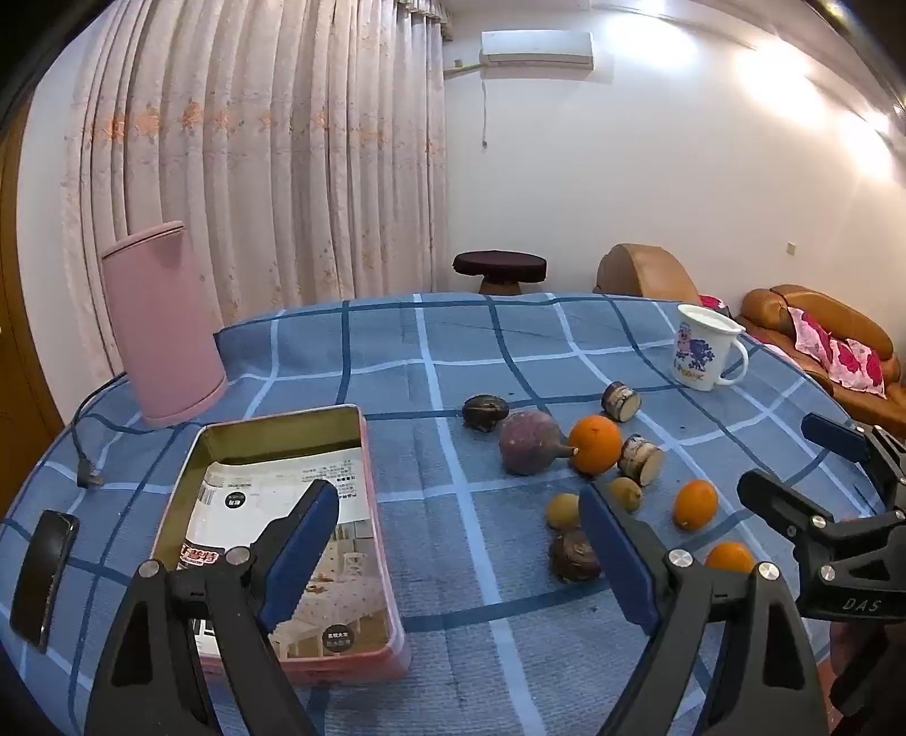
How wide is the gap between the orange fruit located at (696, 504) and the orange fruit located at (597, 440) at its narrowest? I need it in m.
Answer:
Around 0.059 m
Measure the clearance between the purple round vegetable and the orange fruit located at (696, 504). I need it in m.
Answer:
Around 0.088 m
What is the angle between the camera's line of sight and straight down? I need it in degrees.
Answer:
Around 62°
